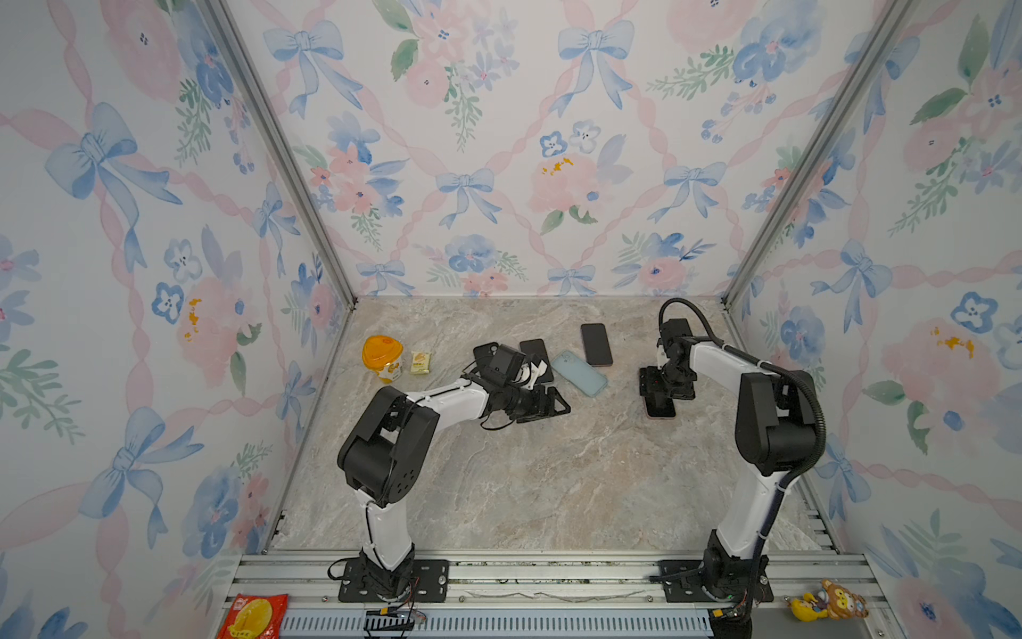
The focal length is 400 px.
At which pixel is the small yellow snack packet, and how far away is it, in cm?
(419, 362), 106.4 cm
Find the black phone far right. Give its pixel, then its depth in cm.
(598, 352), 109.7 cm
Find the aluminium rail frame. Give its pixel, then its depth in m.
(567, 594), 0.745 m
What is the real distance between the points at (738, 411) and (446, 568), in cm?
59.9
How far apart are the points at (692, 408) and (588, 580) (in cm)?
48.1
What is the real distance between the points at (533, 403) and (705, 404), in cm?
47.2
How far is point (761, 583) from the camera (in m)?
0.76
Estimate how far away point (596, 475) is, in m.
0.89
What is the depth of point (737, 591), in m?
0.70
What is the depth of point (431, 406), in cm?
55.3
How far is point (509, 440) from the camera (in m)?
0.94
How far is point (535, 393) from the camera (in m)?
0.84
